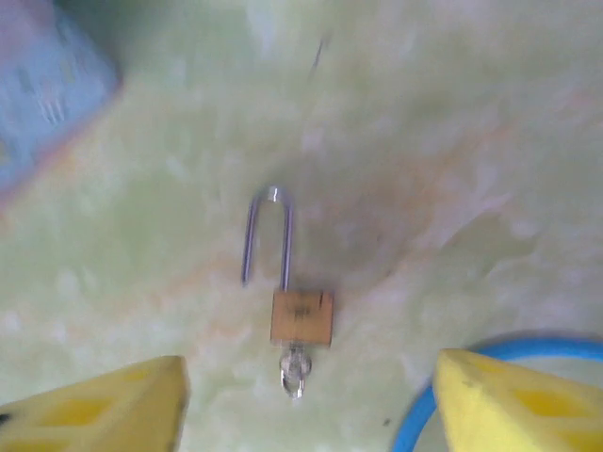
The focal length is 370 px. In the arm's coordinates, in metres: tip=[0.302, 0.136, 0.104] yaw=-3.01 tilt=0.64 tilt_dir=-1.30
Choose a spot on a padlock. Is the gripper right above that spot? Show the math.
Padlock: pixel (301, 317)
Going straight down, the gripper lands at: (328, 338)
Error right in the picture ≈ -0.013 m
Error up in the picture ≈ 0.010 m
Picture right, in the arm's axes = (cos(yaw), sin(yaw)) = (cos(-3.01), sin(-3.01)) = (-0.991, -0.131)
Picture up, in the arm's axes = (-sin(yaw), cos(yaw)) = (0.131, -0.991)
Move = error right · picture right + error up · picture up = -0.013 · (-0.991, -0.131) + 0.010 · (0.131, -0.991) = (0.014, -0.008) m
Target = tip + move = (0.302, 0.136) + (0.014, -0.008) = (0.316, 0.128) m
Length of the move = √(0.014² + (-0.008)²) = 0.016 m
Lined up (within 0.02 m)? 0.016 < 0.02, so yes
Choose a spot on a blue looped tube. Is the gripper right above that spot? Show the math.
Blue looped tube: pixel (424, 422)
Going straight down, the gripper lands at: (328, 338)
Error right in the picture ≈ 0.043 m
Error up in the picture ≈ -0.039 m
Picture right, in the arm's axes = (cos(yaw), sin(yaw)) = (cos(-3.01), sin(-3.01)) = (-0.991, -0.131)
Picture up, in the arm's axes = (-sin(yaw), cos(yaw)) = (0.131, -0.991)
Move = error right · picture right + error up · picture up = 0.043 · (-0.991, -0.131) + (-0.039) · (0.131, -0.991) = (-0.048, 0.033) m
Target = tip + move = (0.302, 0.136) + (-0.048, 0.033) = (0.254, 0.169) m
Length of the move = √((-0.048)² + 0.033²) = 0.058 m
Lined up (within 0.02 m)? 0.058 ≥ 0.02, so no
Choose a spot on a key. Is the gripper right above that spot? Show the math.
Key: pixel (294, 372)
Going straight down, the gripper lands at: (328, 338)
Error right in the picture ≈ -0.018 m
Error up in the picture ≈ -0.018 m
Picture right, in the arm's axes = (cos(yaw), sin(yaw)) = (cos(-3.01), sin(-3.01)) = (-0.991, -0.131)
Picture up, in the arm's axes = (-sin(yaw), cos(yaw)) = (0.131, -0.991)
Move = error right · picture right + error up · picture up = -0.018 · (-0.991, -0.131) + (-0.018) · (0.131, -0.991) = (0.015, 0.020) m
Target = tip + move = (0.302, 0.136) + (0.015, 0.020) = (0.317, 0.156) m
Length of the move = √(0.015² + 0.020²) = 0.025 m
Lined up (within 0.02 m)? 0.025 ≥ 0.02, so no
